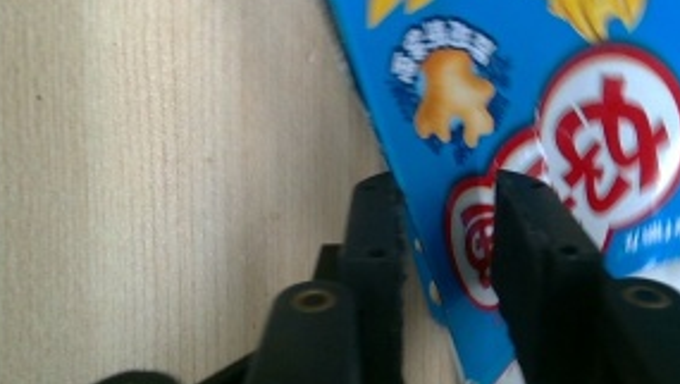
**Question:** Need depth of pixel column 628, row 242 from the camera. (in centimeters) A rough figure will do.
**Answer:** 11 cm, roughly.

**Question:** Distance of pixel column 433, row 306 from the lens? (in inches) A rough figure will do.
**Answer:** It's 5 in away.

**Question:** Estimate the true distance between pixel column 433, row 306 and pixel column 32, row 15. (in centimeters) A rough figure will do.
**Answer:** Approximately 11 cm.

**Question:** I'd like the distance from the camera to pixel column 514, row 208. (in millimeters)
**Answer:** Estimated at 84 mm.

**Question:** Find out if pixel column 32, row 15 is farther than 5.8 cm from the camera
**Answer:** yes

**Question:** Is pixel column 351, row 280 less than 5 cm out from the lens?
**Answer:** no

